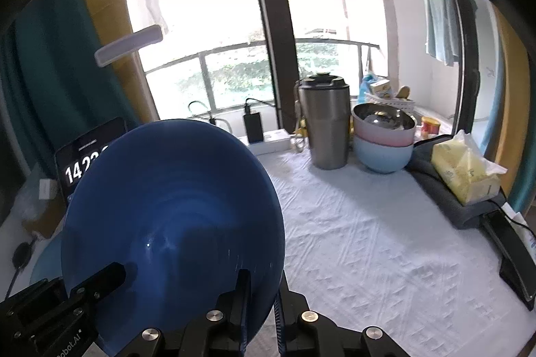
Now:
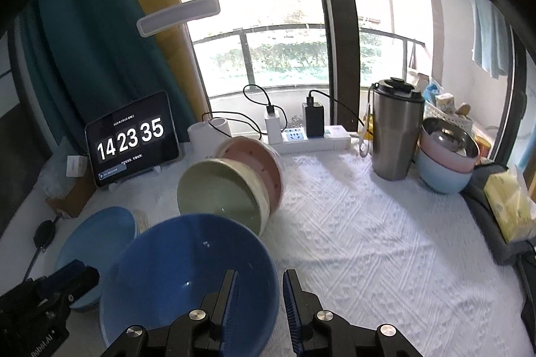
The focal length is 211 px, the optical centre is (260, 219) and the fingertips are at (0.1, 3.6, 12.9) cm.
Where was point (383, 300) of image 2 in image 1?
[319, 276]
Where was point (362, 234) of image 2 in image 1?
[296, 219]
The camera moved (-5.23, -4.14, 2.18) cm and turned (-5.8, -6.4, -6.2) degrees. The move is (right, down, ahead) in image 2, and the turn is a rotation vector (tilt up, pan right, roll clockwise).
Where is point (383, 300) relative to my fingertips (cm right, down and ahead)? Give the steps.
Same point in image 1: (319, 276)
Lens distortion: too large to triangulate
Estimated depth ≈ 19.0 cm
Right of the camera ≈ 13.5 cm
Down from the camera ≈ 8.9 cm
From the fingertips = (right, down, depth) - fingertips = (13.5, 8.9, 19.0) - (0.1, 3.6, 12.9) = (13.4, 5.3, 6.1) cm
Is that point where the fingertips would close? no
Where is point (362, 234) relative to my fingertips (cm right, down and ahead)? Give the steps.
Same point in image 1: (296, 219)
Lens distortion: too large to triangulate
Estimated depth ≈ 25.5 cm
Right of the camera ≈ 13.5 cm
Down from the camera ≈ 2.0 cm
From the fingertips = (right, down, depth) - fingertips = (13.5, 2.0, 25.5) - (0.1, 3.6, 12.9) = (13.4, -1.6, 12.6) cm
Is that point where the fingertips would close? no
